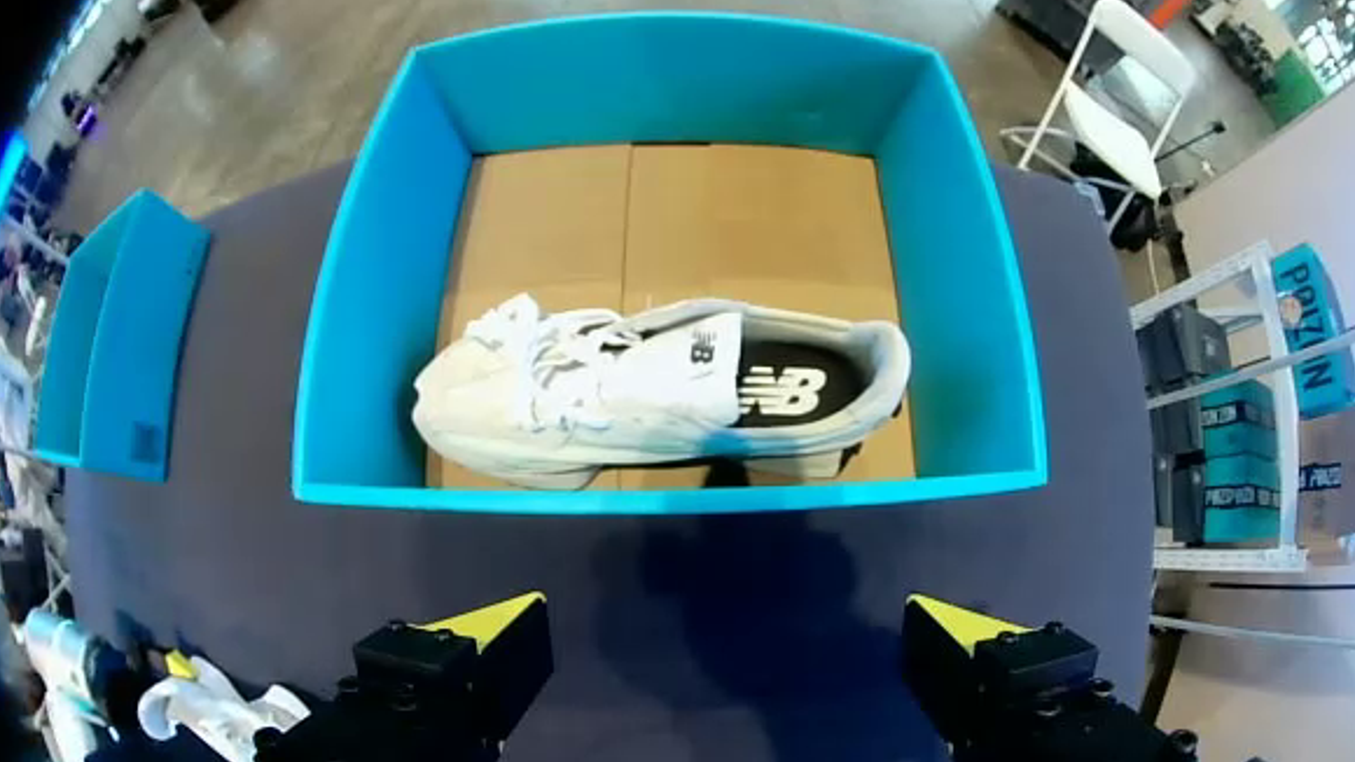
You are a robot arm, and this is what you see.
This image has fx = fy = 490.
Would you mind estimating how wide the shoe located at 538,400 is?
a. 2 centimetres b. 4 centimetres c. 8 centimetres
c
